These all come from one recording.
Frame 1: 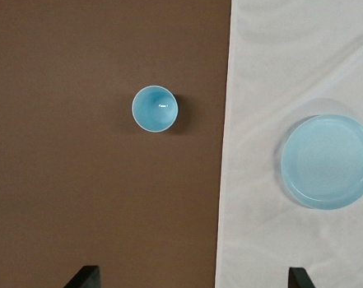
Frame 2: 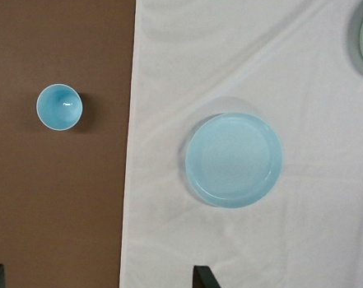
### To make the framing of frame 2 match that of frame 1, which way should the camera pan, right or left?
left

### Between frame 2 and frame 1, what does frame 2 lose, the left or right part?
left

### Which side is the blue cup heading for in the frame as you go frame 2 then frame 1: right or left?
right

